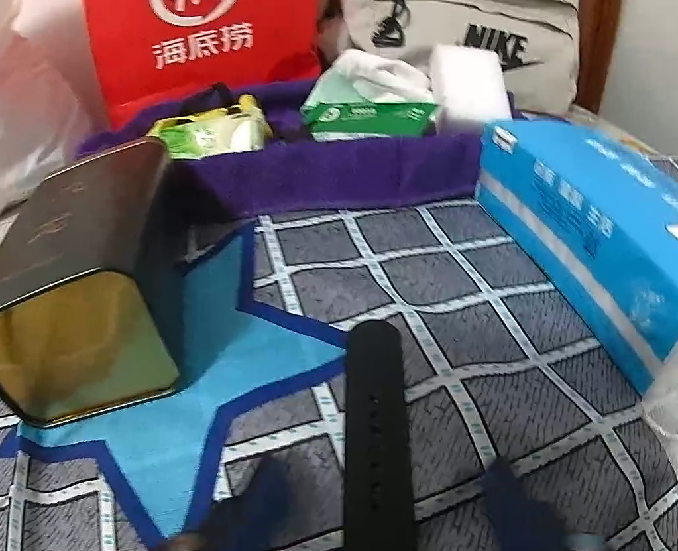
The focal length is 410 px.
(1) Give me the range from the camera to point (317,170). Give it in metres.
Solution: 0.216 metres
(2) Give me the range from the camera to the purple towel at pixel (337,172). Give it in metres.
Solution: 0.217 metres
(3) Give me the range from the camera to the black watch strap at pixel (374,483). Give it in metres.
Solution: 0.104 metres
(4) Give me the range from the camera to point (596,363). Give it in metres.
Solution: 0.139 metres
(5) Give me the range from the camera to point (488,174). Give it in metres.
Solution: 0.217 metres
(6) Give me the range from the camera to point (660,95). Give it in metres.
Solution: 0.466 metres
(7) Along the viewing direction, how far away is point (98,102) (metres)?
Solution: 0.352 metres
